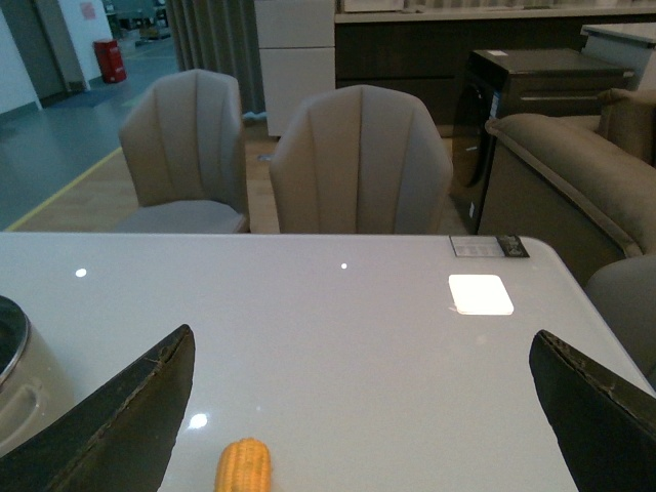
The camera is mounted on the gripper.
Operator: Give a pixel on a label, and its distance along the optical axis in millimeters. Answer in JSON.
Robot: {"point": [488, 246], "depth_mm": 808}
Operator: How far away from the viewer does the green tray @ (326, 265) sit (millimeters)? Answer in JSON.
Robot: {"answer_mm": null}
Operator: Let me check the distance from the spot at pixel (569, 303) to the spot at pixel (490, 309). [millimeters] Answer in JSON.
Robot: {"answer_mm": 135}
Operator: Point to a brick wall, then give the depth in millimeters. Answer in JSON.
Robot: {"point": null, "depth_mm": null}
Operator: Which is farther away in this picture, the spot at pixel (428, 193) or the spot at pixel (374, 338)? Answer in JSON.
Robot: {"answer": "spot at pixel (428, 193)"}
